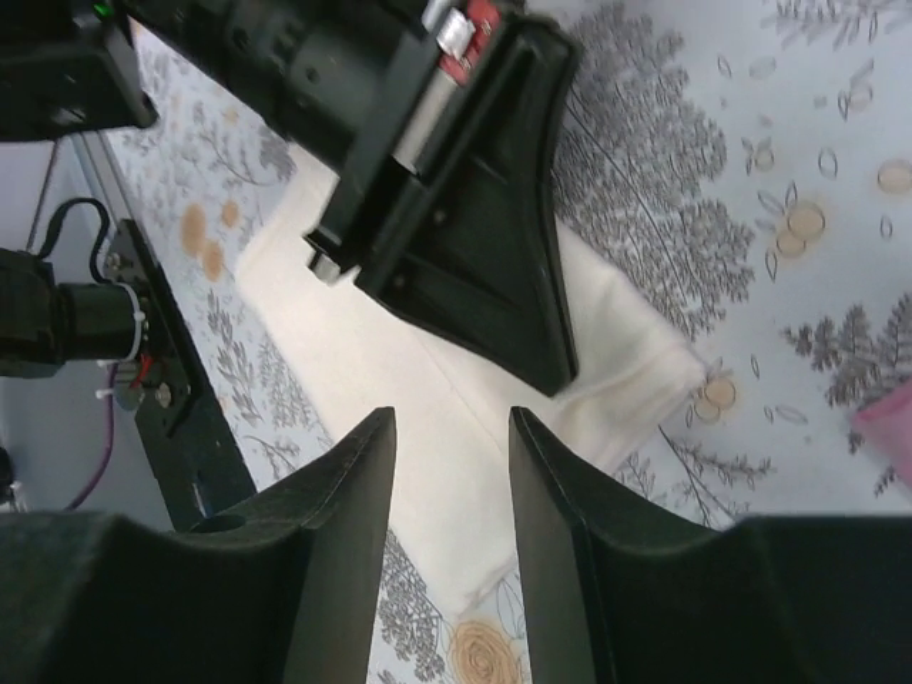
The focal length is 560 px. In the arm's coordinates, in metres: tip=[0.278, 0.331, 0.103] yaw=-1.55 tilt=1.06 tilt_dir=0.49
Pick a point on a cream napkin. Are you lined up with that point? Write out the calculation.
Cream napkin: pixel (359, 359)
Going straight down, the gripper lands at: (593, 402)
Offset right in the image: about -0.135 m
Offset up in the image: about 0.017 m
Image right, in the arm's axes = (cos(yaw), sin(yaw)) = (cos(-1.55), sin(-1.55)) = (0.021, -1.000)
Image up, in the arm's axes = (-sin(yaw), cos(yaw)) = (1.000, 0.021)
Move = offset right * image right + offset up * image up = -0.135 * (0.021, -1.000) + 0.017 * (1.000, 0.021) = (0.014, 0.135) m
Goal = tip + move = (0.278, 0.331) + (0.014, 0.135) = (0.292, 0.466) m
Distance to move = sqrt(0.014^2 + 0.135^2) = 0.136 m
Lined up (within 0.02 m)? 0.136 >= 0.02, so no
